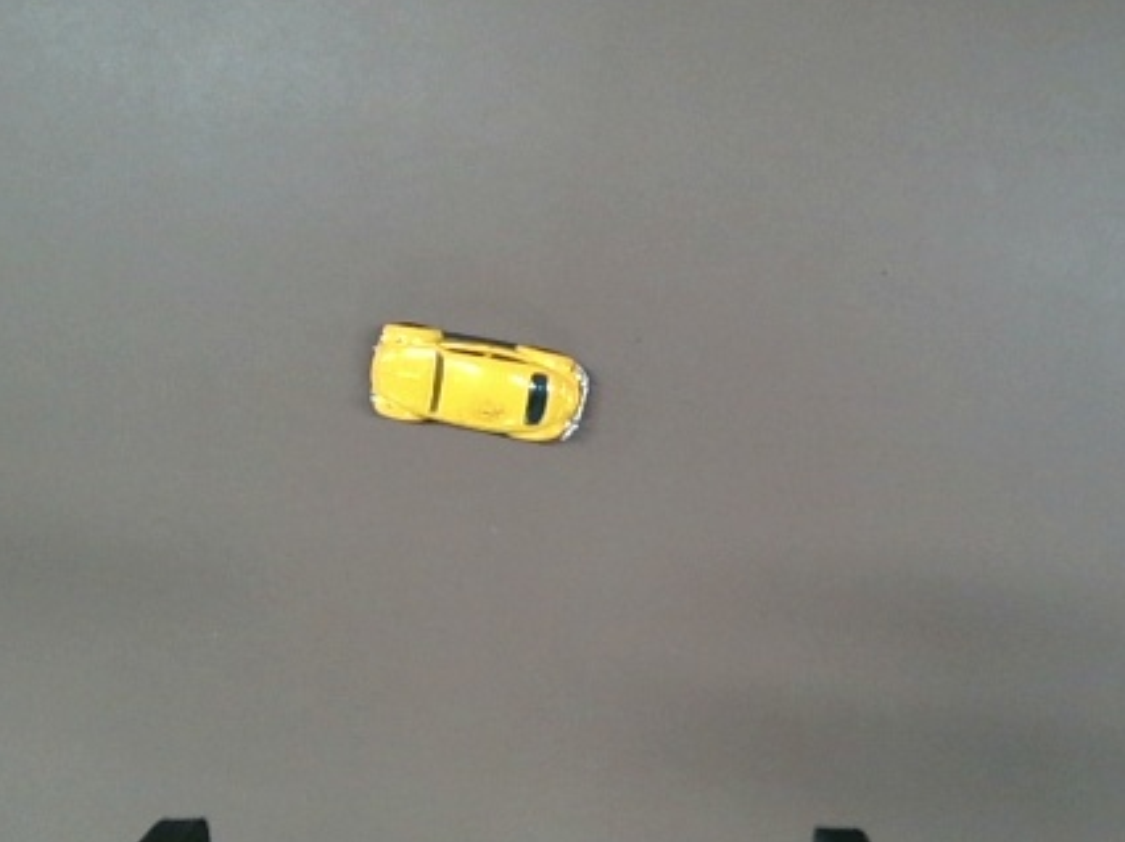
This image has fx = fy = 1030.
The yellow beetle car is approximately 4.7 centimetres in width.
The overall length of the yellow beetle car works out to 10.6 centimetres.
